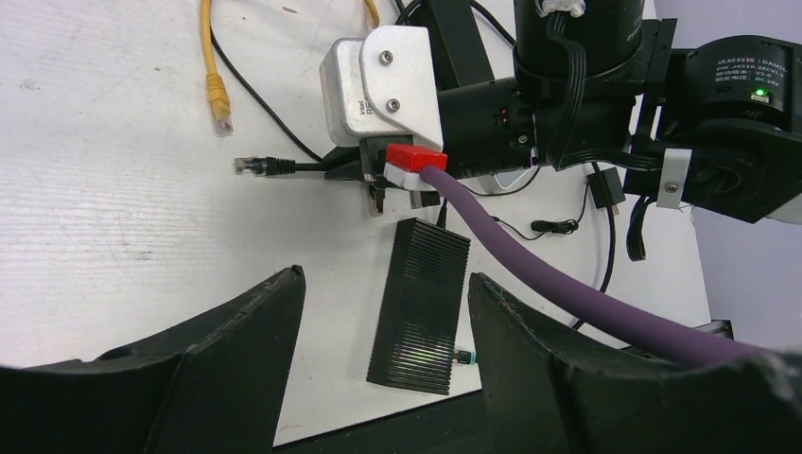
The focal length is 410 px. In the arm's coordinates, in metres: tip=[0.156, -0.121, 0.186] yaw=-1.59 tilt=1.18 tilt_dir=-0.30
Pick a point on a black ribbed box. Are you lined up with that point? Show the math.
Black ribbed box: pixel (416, 331)
Going straight down, the gripper lands at: (256, 297)
Error right in the image: about 0.122 m
Error up in the image: about -0.025 m
Image right, in the arm's axes = (cos(yaw), sin(yaw)) = (cos(-1.59), sin(-1.59)) = (-0.019, -1.000)
Image up, in the arm's axes = (-sin(yaw), cos(yaw)) = (1.000, -0.019)
Move = error right * image right + error up * image up = 0.122 * (-0.019, -1.000) + (-0.025) * (1.000, -0.019) = (-0.027, -0.122) m
New position = tip + move = (0.156, -0.121) + (-0.027, -0.122) = (0.129, -0.243) m
Distance to move = sqrt((-0.027)^2 + (-0.122)^2) = 0.125 m
Lined up (within 0.02 m)? 0.125 >= 0.02, so no
